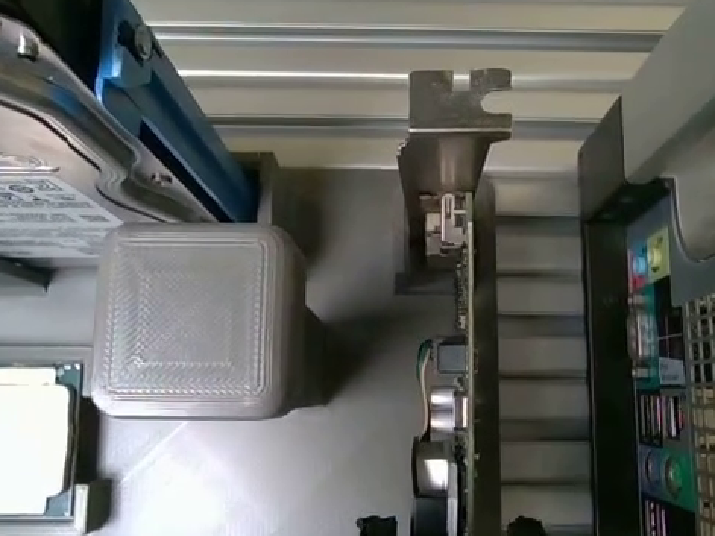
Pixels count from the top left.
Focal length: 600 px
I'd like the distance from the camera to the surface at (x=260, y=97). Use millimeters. 255 mm
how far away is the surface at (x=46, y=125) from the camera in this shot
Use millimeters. 113 mm
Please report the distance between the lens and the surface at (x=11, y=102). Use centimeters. 10.5 cm
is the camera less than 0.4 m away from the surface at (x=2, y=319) yes
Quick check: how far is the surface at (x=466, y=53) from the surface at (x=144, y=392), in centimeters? 21.3 cm
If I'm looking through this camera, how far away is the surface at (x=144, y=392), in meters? 0.084 m
